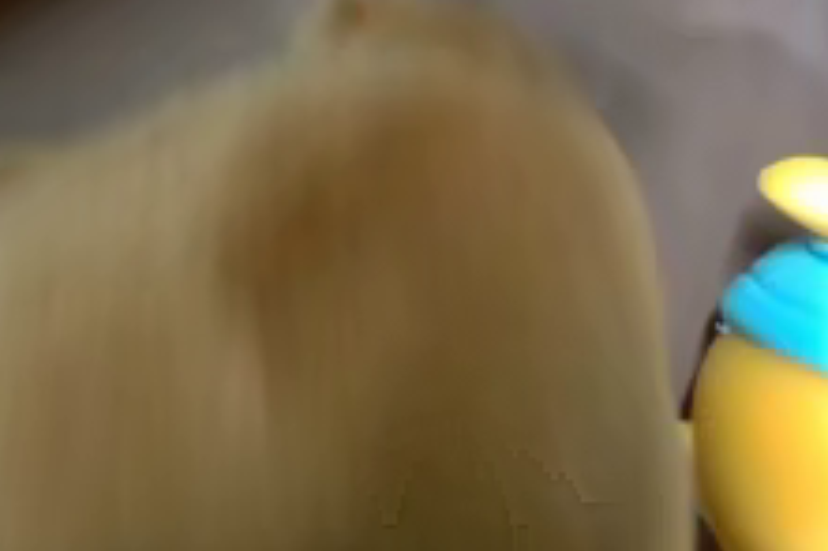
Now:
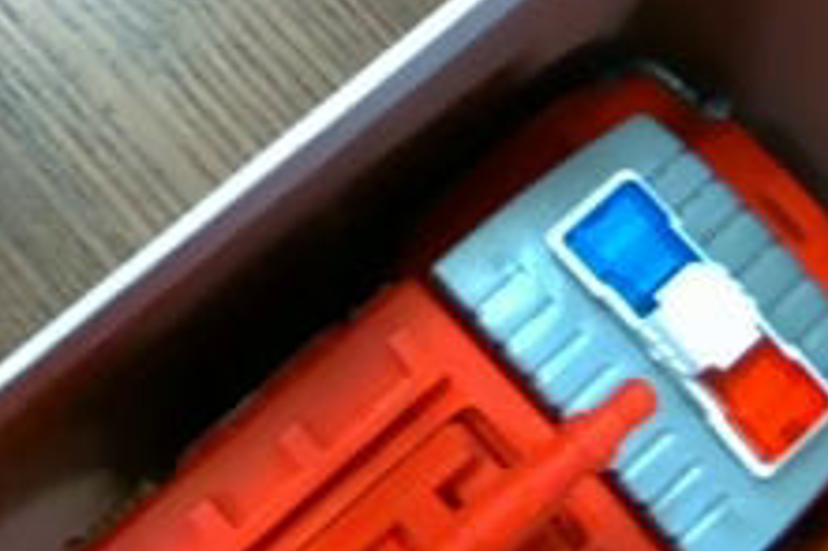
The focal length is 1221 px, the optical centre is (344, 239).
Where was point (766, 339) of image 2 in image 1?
out of view
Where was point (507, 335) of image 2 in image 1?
out of view
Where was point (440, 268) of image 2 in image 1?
out of view
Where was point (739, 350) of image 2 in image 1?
out of view
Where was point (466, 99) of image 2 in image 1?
out of view
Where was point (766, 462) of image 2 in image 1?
out of view
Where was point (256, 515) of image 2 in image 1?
out of view
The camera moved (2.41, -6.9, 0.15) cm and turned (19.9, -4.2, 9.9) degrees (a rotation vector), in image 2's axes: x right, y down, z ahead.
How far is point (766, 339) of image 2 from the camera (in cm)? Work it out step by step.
Match in image 1: out of view, so can't triangulate
Estimated depth ~ 10.9 cm
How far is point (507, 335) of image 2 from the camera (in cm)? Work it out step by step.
Match in image 1: out of view, so can't triangulate
Estimated depth ~ 11.3 cm
